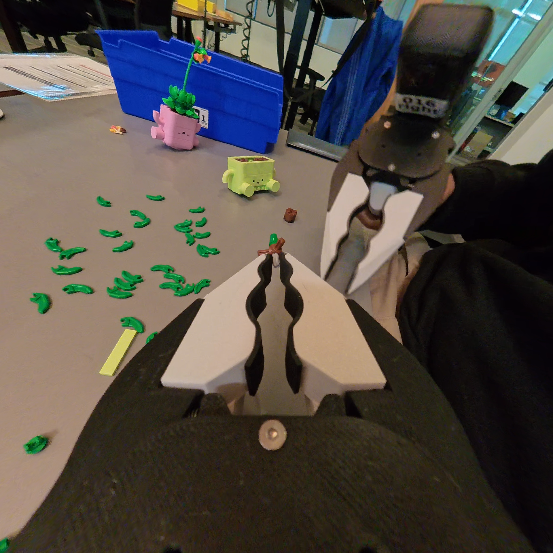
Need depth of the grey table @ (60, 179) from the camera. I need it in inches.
10.3 in.
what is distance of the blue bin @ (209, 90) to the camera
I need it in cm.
38.4 cm.
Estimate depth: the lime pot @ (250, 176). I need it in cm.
32.0 cm.
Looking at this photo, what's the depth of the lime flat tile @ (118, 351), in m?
0.156 m.
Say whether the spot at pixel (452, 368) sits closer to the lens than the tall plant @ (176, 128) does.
Yep.
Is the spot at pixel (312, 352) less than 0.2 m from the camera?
Yep.
